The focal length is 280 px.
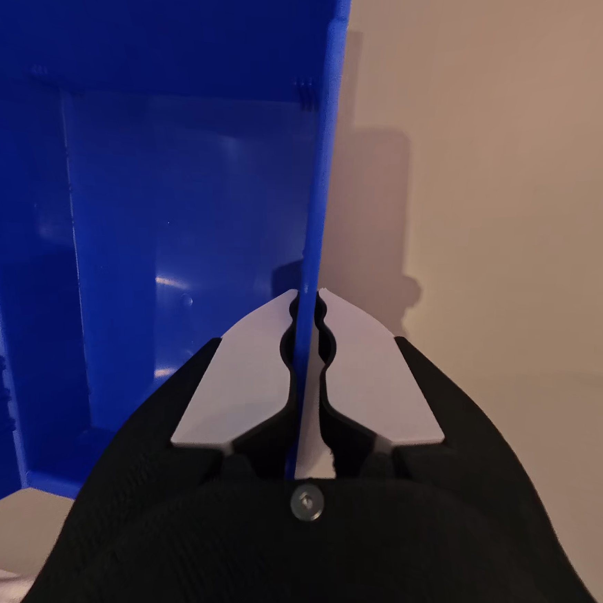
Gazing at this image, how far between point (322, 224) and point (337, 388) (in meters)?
0.050

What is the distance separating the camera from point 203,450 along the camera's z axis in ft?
0.206

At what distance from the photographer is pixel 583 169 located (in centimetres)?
14.7

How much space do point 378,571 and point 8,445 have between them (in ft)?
0.878

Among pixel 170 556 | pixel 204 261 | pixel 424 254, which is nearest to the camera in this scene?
pixel 170 556

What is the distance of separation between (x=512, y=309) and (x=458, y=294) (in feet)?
0.109

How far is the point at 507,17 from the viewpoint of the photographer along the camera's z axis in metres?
0.142

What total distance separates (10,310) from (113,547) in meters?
0.211

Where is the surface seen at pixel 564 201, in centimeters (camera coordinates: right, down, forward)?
(14.8, -5.6, 15.1)

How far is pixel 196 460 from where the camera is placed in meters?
0.061

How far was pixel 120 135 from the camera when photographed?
190 mm

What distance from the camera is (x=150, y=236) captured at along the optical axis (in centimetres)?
20.2

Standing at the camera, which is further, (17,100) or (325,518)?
(17,100)

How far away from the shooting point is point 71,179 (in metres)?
0.204

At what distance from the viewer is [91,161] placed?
19.8 cm

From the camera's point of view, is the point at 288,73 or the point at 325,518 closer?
the point at 325,518

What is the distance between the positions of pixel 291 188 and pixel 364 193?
0.045 m

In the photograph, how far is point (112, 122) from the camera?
0.619 feet

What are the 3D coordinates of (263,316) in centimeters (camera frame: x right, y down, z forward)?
(-1.4, 0.6, 10.8)

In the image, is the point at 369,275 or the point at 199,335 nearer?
the point at 369,275

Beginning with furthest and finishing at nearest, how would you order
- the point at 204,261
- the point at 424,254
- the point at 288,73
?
the point at 204,261, the point at 424,254, the point at 288,73

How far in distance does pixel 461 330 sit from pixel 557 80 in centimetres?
14.1

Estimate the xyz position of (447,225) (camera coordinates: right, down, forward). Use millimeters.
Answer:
(89, -46, 166)
